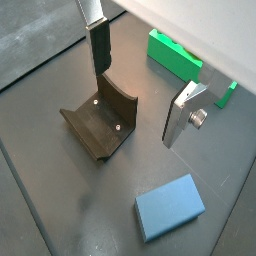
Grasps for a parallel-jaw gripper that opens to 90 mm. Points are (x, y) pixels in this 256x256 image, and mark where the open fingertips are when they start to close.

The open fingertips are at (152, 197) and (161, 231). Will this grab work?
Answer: No

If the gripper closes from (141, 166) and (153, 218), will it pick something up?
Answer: No

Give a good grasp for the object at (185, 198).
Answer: [[157, 182], [176, 238]]

